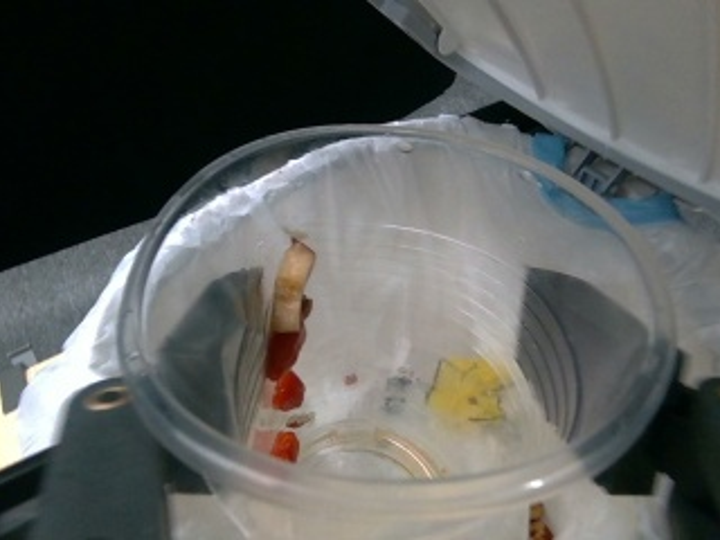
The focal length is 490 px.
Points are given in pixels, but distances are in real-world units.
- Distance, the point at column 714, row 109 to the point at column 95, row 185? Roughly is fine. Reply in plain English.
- The 3D distance between the point at column 714, row 109 and the point at column 95, row 185 comes to 1236 mm.
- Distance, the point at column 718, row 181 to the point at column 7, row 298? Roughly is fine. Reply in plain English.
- The 3D distance between the point at column 718, row 181 and the point at column 7, row 298 comes to 1599 mm.
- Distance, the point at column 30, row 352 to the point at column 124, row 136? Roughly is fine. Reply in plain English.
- The 3D distance between the point at column 30, row 352 and the point at column 124, row 136 comes to 614 mm.
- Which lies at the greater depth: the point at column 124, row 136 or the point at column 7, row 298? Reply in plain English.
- When the point at column 124, row 136 and the point at column 7, row 298 are compared by camera distance, the farther is the point at column 7, row 298.
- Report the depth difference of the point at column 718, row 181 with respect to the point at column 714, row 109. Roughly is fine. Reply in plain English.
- The depth offset of the point at column 718, row 181 relative to the point at column 714, row 109 is 24 mm.
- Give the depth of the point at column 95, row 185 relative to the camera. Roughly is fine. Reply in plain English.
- The estimated depth of the point at column 95, row 185 from the camera is 1127 mm.
